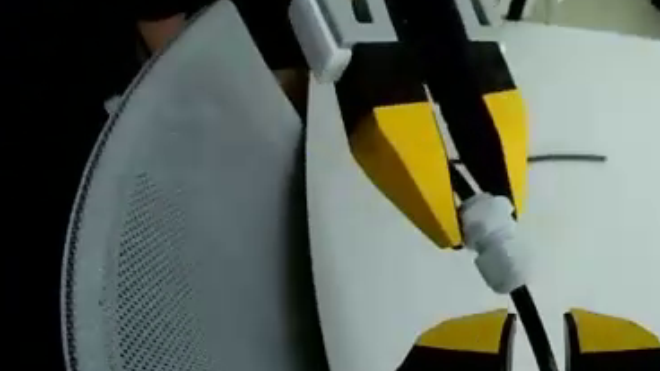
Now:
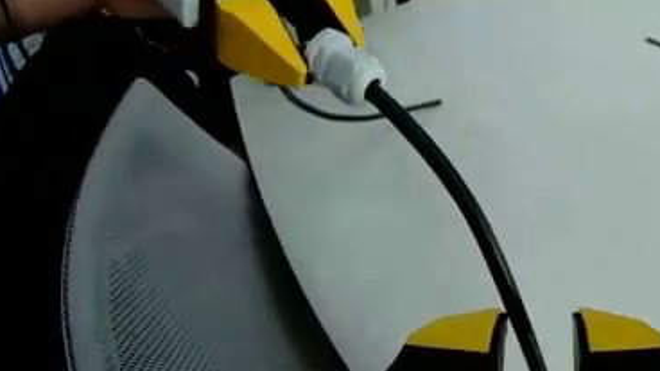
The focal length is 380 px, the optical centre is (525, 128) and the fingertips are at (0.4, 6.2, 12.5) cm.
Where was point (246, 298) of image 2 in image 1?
[258, 279]
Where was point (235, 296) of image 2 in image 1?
[249, 275]
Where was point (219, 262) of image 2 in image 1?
[244, 233]
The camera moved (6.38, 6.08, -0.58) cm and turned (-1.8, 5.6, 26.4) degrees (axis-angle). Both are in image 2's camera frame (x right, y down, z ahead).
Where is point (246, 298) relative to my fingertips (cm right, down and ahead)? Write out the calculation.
Same point in image 1: (258, 279)
Lens distortion: too large to triangulate
Estimated depth ≈ 21.5 cm
Right of the camera ≈ -21.7 cm
Down from the camera ≈ 13.3 cm
From the fingertips = (right, down, depth) - fingertips = (-21.7, 13.3, 21.5) - (0.4, 6.2, 12.5) = (-22.1, 7.1, 9.0) cm
Between the fingers? no
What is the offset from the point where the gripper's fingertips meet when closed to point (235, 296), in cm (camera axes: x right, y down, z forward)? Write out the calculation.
Same point in image 1: (249, 275)
Lens distortion: too large to triangulate
Estimated depth ≈ 20.6 cm
Right of the camera ≈ -22.1 cm
Down from the camera ≈ 12.9 cm
From the fingertips = (right, down, depth) - fingertips = (-22.1, 12.9, 20.6) - (0.4, 6.2, 12.5) = (-22.5, 6.7, 8.1) cm
Between the fingers? no
